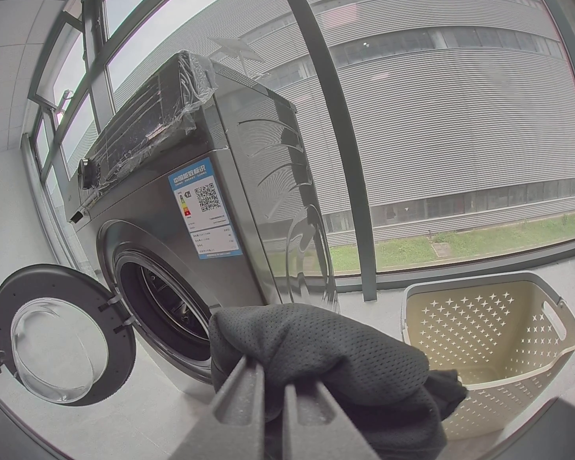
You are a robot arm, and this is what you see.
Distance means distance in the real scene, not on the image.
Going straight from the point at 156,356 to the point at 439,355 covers 87.9 cm.
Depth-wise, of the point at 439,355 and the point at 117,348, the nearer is the point at 117,348.
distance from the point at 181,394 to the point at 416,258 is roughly 121.3 cm
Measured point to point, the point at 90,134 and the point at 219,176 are 213.4 cm apart.
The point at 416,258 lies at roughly 92.1 cm from the camera.
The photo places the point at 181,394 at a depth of 59.7 cm.
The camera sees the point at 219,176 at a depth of 19.4 cm.
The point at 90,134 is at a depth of 123.9 cm.
